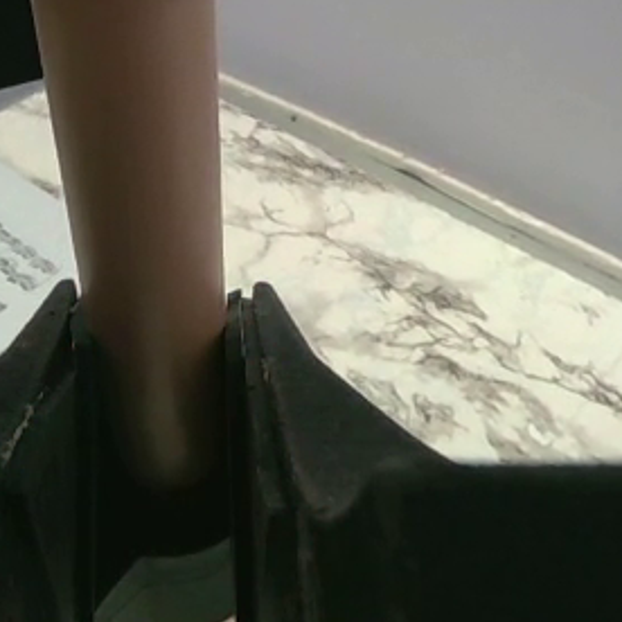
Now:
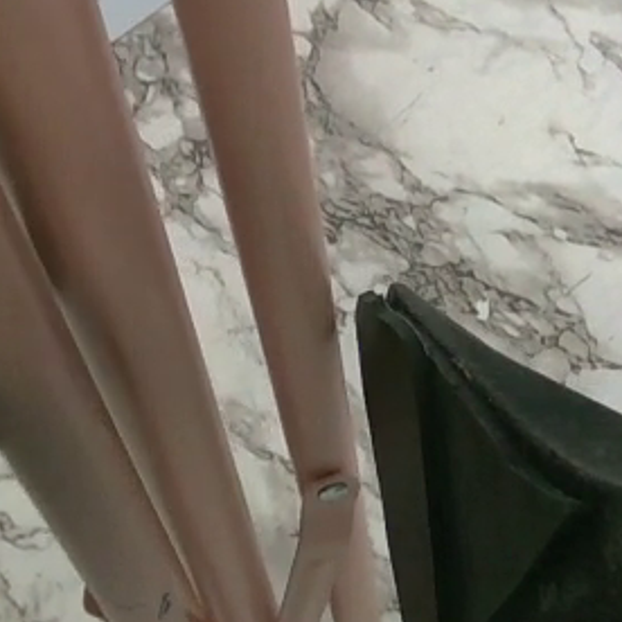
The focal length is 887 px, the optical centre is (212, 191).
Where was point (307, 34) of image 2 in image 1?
hidden
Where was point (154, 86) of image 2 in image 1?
out of view
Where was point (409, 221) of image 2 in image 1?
hidden
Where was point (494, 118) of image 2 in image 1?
hidden
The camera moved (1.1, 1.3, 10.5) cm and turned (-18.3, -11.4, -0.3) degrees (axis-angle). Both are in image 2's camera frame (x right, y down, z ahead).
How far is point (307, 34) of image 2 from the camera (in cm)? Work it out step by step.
Match in image 1: hidden, so can't triangulate
Depth ≈ 44.4 cm
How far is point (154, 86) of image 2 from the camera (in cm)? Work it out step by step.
Match in image 1: out of view, so can't triangulate
Depth ≈ 44.4 cm
